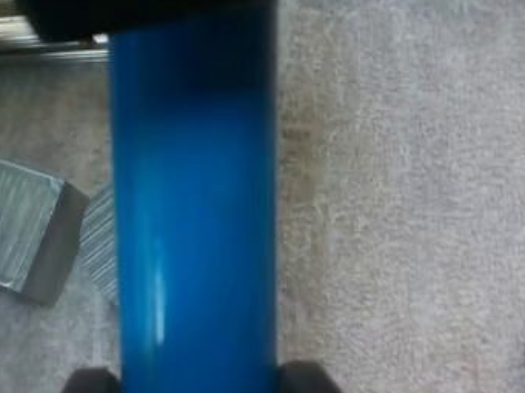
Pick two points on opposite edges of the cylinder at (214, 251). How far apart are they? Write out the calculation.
Physical size ≈ 1.5 cm
Edges: (116, 251), (273, 251)
Size in the image = 273 - 116 = 157 px
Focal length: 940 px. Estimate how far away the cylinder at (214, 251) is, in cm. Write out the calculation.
Distance = focal length · physical size / size in the image = 940 · 1.5 / 157 = 9.0 cm
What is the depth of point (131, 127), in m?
0.083
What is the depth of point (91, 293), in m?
0.321
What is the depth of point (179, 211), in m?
0.083
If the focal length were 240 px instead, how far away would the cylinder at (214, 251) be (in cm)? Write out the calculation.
Distance = focal length · physical size / size in the image = 240 · 1.5 / 157 = 2.3 cm
